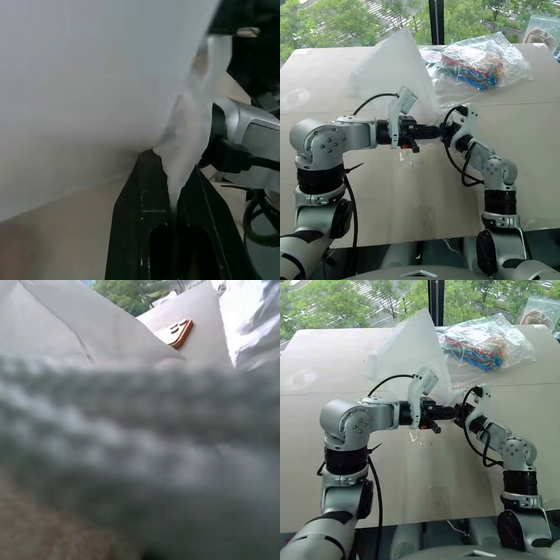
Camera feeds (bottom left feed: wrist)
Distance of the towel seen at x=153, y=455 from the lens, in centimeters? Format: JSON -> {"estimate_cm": 9.4}
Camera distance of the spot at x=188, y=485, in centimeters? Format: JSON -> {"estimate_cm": 8.1}
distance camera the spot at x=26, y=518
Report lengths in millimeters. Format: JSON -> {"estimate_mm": 82}
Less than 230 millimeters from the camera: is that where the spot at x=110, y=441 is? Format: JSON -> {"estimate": true}
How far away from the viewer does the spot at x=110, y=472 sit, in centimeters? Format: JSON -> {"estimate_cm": 8.7}
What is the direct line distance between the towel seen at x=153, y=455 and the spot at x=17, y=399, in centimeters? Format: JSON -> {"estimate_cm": 8.4}
